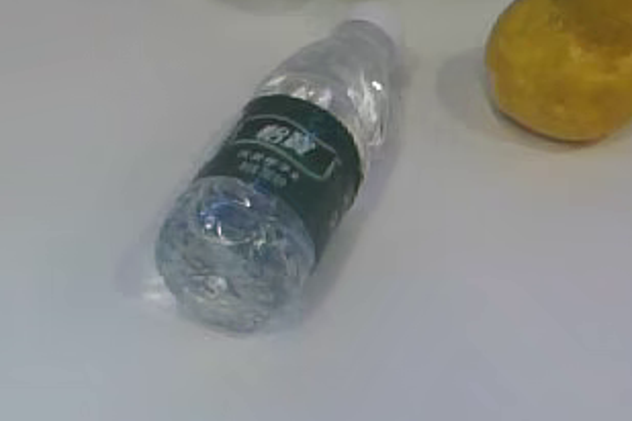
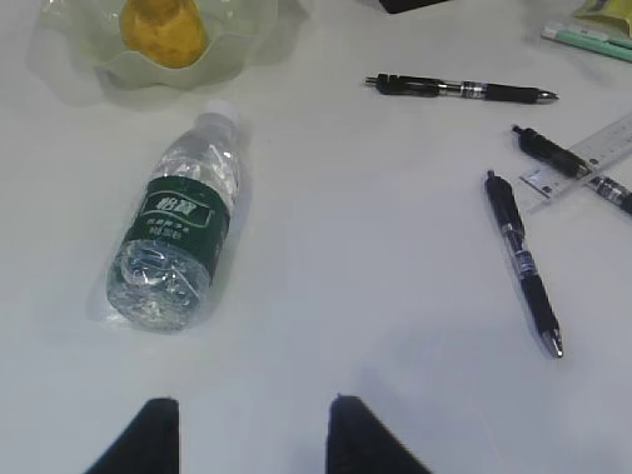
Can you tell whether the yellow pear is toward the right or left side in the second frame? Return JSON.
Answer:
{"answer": "left"}
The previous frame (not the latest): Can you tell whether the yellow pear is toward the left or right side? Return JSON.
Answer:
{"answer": "right"}
